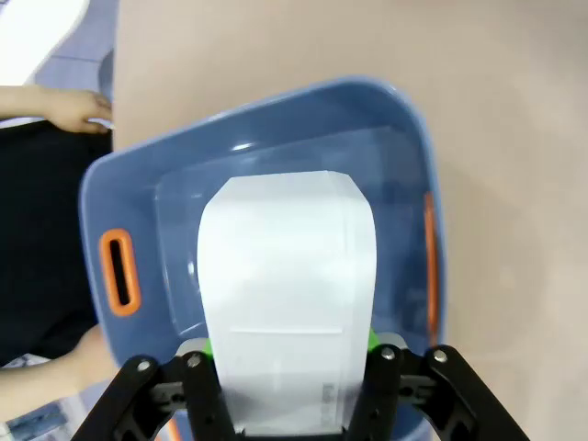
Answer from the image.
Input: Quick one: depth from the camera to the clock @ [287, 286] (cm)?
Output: 8.6 cm
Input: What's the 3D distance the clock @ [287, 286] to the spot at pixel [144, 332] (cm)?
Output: 27.8 cm
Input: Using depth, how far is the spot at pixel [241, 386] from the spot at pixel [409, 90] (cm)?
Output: 22.1 cm
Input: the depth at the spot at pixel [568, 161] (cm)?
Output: 17.4 cm
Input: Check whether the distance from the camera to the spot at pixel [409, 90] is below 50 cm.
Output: Yes
